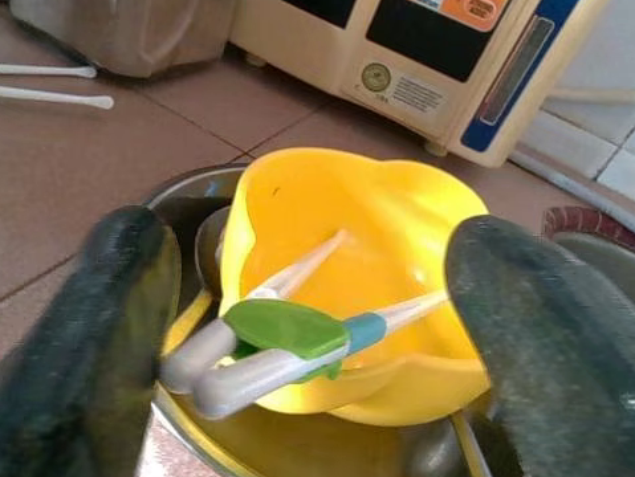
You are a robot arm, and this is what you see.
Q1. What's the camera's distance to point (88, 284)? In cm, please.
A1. The camera is 7.2 cm from point (88, 284).

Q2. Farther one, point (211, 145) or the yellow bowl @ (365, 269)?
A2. point (211, 145)

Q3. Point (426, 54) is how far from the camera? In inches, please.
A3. Maybe 13.1 in.

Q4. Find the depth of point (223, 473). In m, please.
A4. Its depth is about 0.130 m.

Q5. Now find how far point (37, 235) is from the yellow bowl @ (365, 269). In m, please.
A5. It's about 0.131 m.

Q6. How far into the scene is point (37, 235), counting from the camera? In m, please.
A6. Somewhere near 0.198 m.

